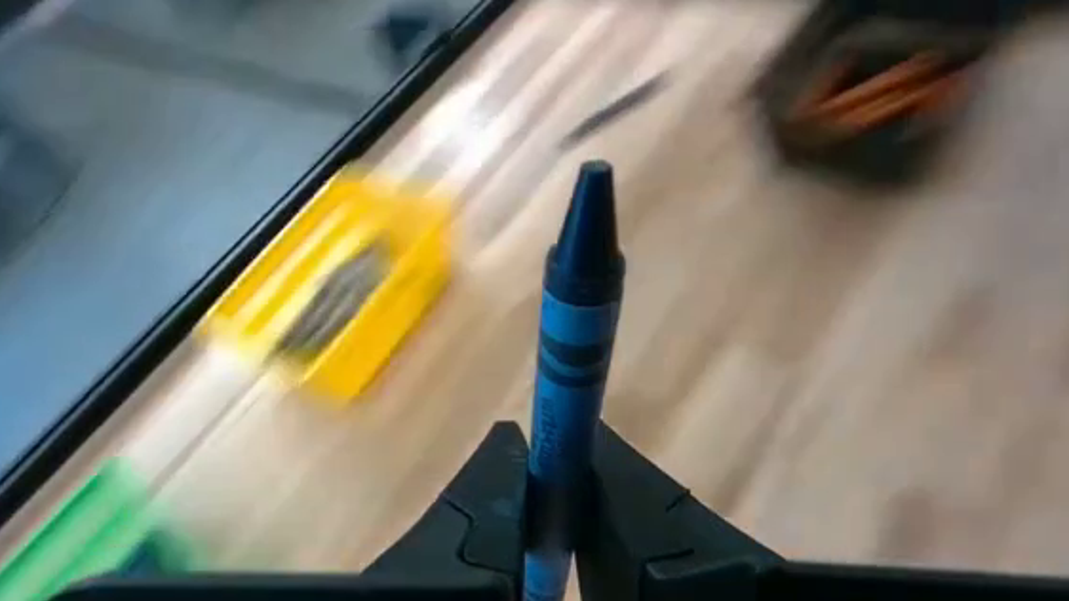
Q1. how wide would u say the yellow bin is
A1. 161mm

